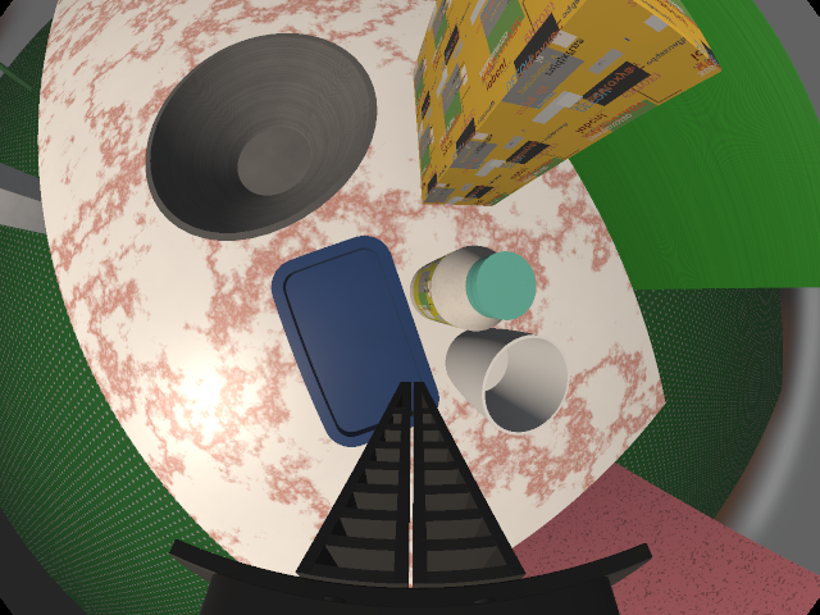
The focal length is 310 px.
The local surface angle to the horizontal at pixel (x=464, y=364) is 88 deg.
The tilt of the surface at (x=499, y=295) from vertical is 90 deg.
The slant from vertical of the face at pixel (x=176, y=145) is 32 deg.
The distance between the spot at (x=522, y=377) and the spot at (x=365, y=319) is 126 mm.
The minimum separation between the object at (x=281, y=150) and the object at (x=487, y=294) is 69 mm.
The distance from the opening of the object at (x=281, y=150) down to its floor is 66 mm.
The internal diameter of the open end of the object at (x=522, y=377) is 57 mm.
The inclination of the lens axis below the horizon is 80 deg.
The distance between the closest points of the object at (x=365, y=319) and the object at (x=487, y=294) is 6 mm.
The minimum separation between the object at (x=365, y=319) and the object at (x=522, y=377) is 13 mm.
